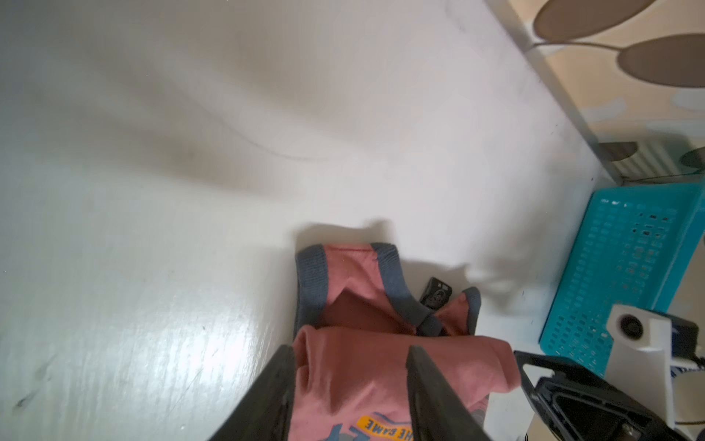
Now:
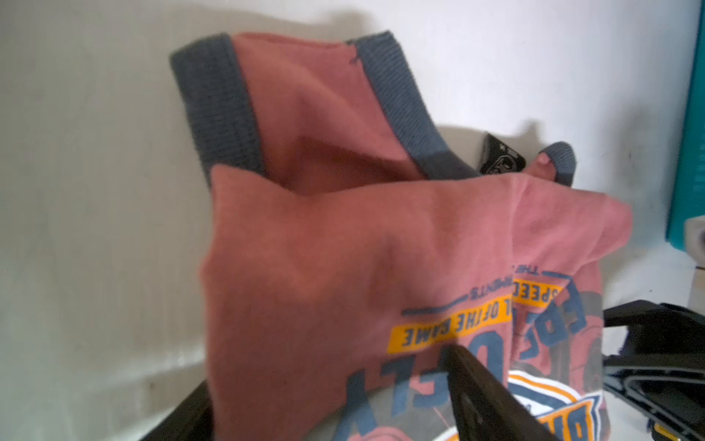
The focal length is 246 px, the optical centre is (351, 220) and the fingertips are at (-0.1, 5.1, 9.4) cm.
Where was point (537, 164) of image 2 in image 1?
[458, 300]
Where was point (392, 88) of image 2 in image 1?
[389, 274]
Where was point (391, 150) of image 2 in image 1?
[382, 300]
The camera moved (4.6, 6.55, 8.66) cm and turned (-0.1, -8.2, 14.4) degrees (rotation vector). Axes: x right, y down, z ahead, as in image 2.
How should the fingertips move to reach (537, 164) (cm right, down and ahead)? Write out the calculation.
Same point in image 1: (458, 300)
Lens distortion: small, but non-square pixels can throw off triangulation
Depth by eye ≈ 13.3 cm
Right of the camera ≈ 10.0 cm
Down from the camera ≈ -2.8 cm
From the fingertips = (right, down, depth) - fingertips = (10.0, -2.8, 13.3) - (-0.1, 5.1, 9.4) = (10.1, -7.9, 3.9) cm
Between the fingers? no
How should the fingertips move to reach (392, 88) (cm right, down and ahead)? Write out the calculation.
Same point in image 1: (389, 274)
Lens distortion: small, but non-square pixels can throw off triangulation
Depth by eye ≈ 9.3 cm
Right of the camera ≈ 1.5 cm
Down from the camera ≈ -4.7 cm
From the fingertips = (right, down, depth) - fingertips = (1.5, -4.7, 9.3) - (-0.1, 5.1, 9.4) = (1.6, -9.8, -0.1) cm
Between the fingers? no
